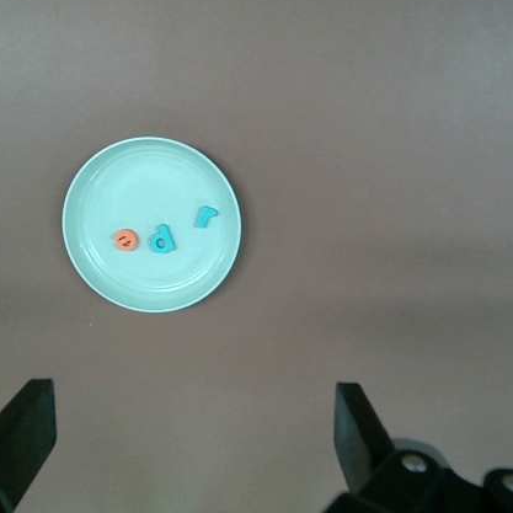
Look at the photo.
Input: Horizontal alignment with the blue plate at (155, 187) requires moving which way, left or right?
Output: Left.
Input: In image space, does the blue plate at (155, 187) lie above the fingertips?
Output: Yes.
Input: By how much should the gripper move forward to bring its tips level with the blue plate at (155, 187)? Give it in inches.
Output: About 15.1 inches.
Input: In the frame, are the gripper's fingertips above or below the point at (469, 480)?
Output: Above.
